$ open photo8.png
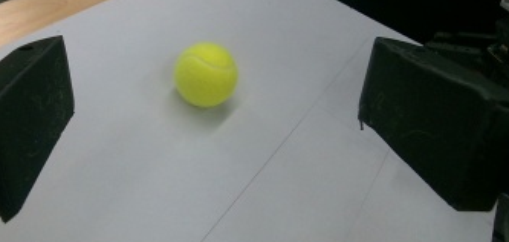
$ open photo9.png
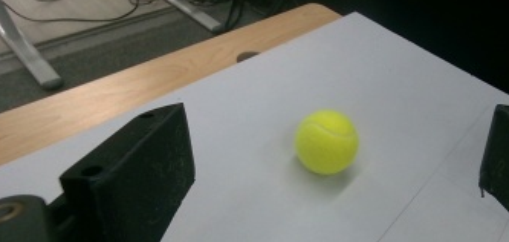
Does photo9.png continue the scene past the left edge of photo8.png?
yes
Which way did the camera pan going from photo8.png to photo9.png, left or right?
left
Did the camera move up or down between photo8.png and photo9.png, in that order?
up
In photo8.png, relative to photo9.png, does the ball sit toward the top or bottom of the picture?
top
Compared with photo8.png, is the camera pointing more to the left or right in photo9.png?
left
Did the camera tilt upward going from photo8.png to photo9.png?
yes
